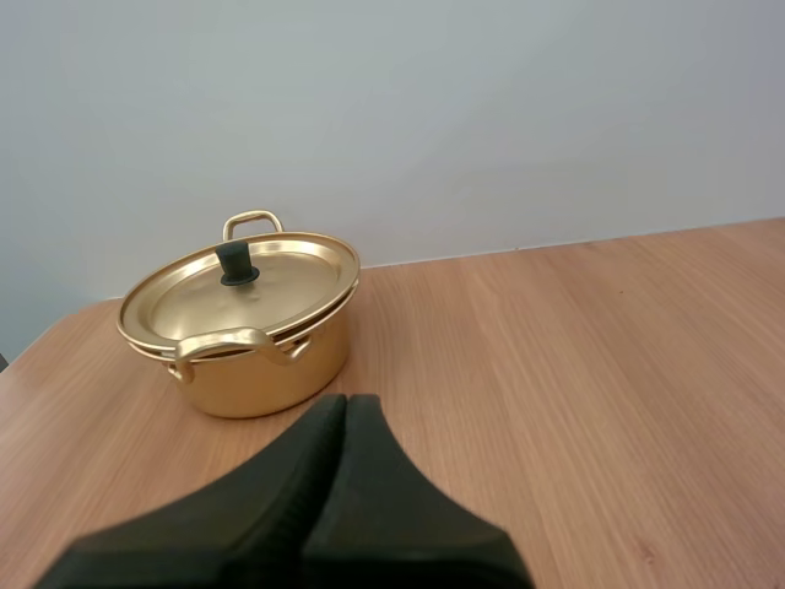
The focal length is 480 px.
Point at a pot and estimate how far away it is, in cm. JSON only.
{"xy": [252, 361], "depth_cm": 28.9}
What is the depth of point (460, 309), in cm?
41.2
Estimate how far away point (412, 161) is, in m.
0.451
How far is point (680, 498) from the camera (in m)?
0.239
